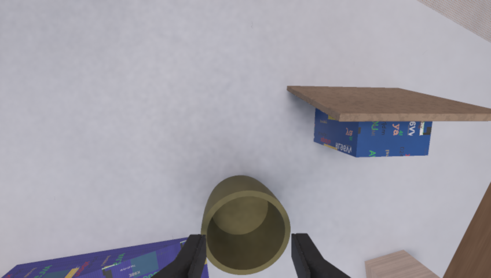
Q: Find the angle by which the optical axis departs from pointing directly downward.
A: 12°
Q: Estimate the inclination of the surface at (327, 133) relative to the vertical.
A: 0°
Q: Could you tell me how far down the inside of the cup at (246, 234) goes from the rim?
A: 4.4 cm
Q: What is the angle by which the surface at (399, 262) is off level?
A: 90°
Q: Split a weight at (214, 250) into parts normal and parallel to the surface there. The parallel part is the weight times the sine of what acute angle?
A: 89°
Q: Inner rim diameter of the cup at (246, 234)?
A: 6.1 cm
